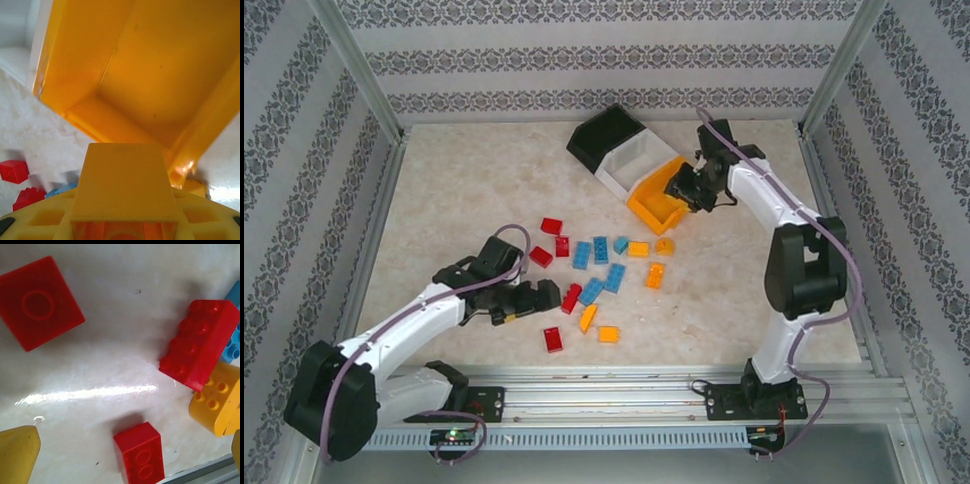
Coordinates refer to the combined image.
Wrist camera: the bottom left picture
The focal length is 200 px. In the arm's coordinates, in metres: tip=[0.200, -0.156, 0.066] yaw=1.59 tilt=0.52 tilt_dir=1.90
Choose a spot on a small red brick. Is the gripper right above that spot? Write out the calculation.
Small red brick: at (139, 456)
Spot straight below the gripper: (99, 393)
Offset right in the picture ~ 0.021 m
Offset up in the picture ~ -0.046 m
Picture right, in the arm's axes = (cos(yaw), sin(yaw)) = (cos(1.59), sin(1.59)) = (-0.019, 1.000)
Picture up, in the arm's axes = (-sin(yaw), cos(yaw)) = (-1.000, -0.019)
Move = offset right * picture right + offset up * picture up = 0.021 * (-0.019, 1.000) + (-0.046) * (-1.000, -0.019) = (0.046, 0.022) m
Target = tip + move = (0.200, -0.156) + (0.046, 0.022) = (0.246, -0.134) m
Distance to move = sqrt(0.046**2 + 0.022**2) = 0.051 m
Lined up (within 0.02 m)? 0.051 >= 0.02, so no
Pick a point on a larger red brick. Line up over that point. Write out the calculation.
Larger red brick: at (200, 344)
Spot straight below the gripper: (99, 393)
Offset right in the picture ~ 0.063 m
Offset up in the picture ~ 0.036 m
Picture right, in the arm's axes = (cos(yaw), sin(yaw)) = (cos(1.59), sin(1.59)) = (-0.019, 1.000)
Picture up, in the arm's axes = (-sin(yaw), cos(yaw)) = (-1.000, -0.019)
Move = offset right * picture right + offset up * picture up = 0.063 * (-0.019, 1.000) + 0.036 * (-1.000, -0.019) = (-0.037, 0.062) m
Target = tip + move = (0.200, -0.156) + (-0.037, 0.062) = (0.163, -0.094) m
Distance to move = sqrt((-0.037)**2 + 0.062**2) = 0.072 m
Lined up already (within 0.02 m)? 0.072 >= 0.02, so no
